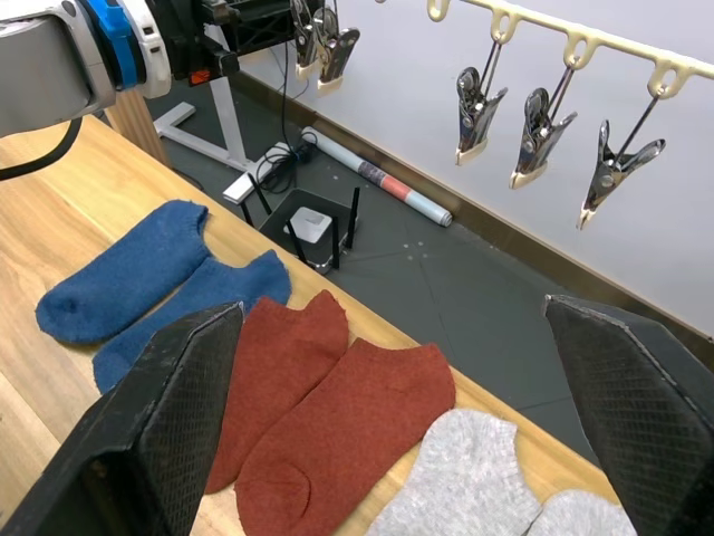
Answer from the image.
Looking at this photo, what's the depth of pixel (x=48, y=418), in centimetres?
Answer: 32.9 centimetres
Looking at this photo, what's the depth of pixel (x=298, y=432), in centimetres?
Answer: 32.3 centimetres
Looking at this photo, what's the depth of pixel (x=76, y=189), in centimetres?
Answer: 47.4 centimetres
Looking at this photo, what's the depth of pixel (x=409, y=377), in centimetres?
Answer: 35.6 centimetres
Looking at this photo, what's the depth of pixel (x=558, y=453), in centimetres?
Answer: 31.0 centimetres
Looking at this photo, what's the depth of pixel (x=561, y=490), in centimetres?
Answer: 29.5 centimetres
